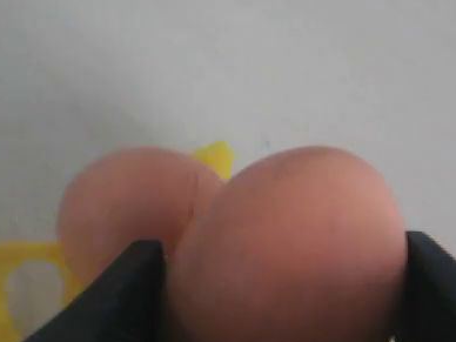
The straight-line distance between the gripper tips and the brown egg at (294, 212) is 0.029 m.
